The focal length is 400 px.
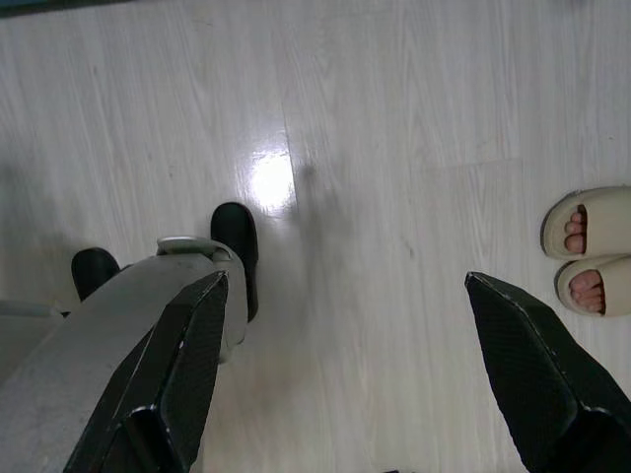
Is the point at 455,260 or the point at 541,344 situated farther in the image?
the point at 455,260

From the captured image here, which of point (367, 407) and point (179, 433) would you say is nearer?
point (179, 433)

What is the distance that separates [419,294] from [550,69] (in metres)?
0.407

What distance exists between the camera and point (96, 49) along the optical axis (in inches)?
22.55

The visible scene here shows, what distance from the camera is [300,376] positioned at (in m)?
0.663

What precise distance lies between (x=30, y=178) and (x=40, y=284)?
0.161 meters

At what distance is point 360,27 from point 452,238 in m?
0.357

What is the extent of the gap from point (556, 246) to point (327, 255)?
14.55 inches

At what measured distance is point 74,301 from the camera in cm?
62.0

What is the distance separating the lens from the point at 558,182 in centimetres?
64.4

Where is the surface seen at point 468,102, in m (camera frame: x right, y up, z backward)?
(0.237, 0.200, -0.618)

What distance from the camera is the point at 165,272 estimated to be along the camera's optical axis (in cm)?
20.9

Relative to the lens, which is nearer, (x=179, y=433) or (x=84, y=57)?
(x=179, y=433)

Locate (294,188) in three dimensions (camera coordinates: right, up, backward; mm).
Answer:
(-34, 67, -619)

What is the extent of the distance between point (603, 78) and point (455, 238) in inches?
13.37

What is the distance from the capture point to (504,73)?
616 millimetres

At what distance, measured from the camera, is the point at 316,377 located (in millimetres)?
665

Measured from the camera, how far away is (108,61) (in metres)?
0.576

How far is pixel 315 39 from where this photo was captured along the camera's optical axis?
592mm

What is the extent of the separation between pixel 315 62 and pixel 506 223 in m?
0.395

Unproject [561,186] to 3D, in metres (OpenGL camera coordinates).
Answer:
(0.398, 0.073, -0.645)
